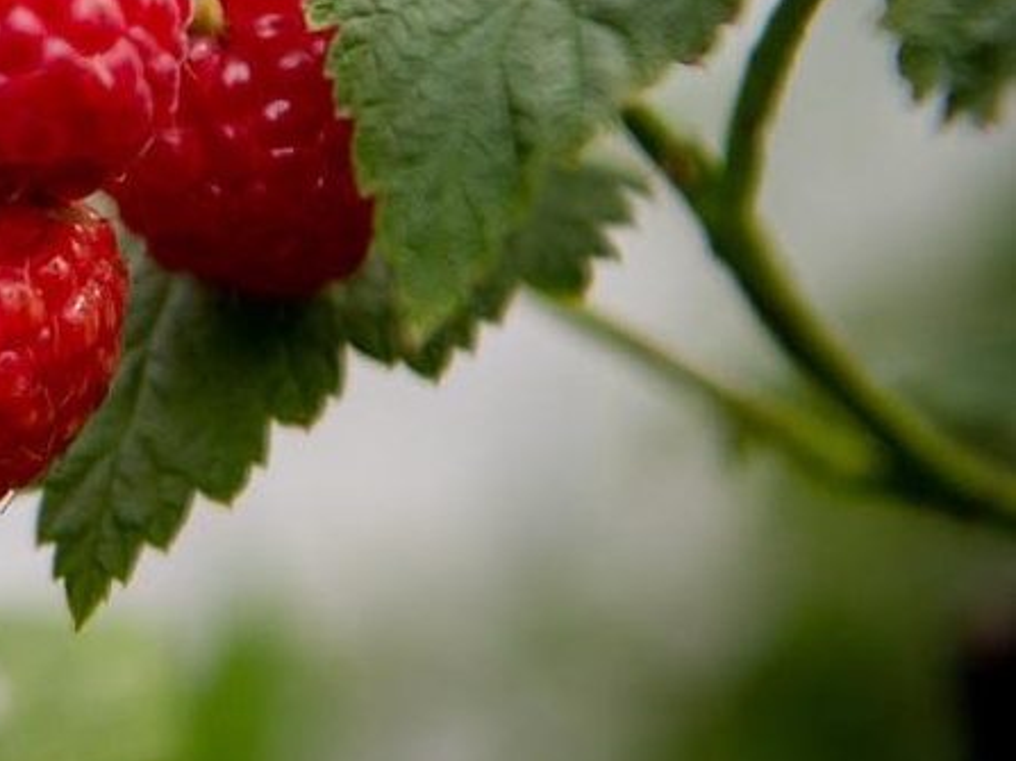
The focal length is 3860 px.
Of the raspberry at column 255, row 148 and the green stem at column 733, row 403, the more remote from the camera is the green stem.
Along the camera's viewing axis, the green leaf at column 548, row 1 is 21.2 cm out.
